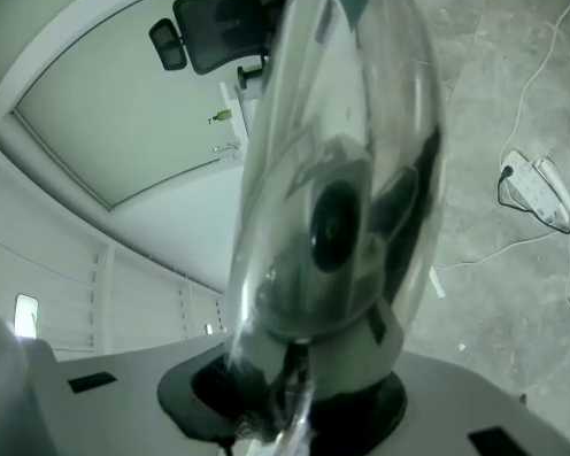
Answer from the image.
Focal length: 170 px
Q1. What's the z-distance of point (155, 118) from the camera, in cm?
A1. 113.0

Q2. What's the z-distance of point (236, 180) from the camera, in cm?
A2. 182.0

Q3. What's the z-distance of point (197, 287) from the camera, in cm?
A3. 366.7

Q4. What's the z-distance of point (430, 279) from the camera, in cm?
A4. 77.5

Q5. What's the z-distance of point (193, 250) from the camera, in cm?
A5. 261.5

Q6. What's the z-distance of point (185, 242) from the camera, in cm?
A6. 239.2

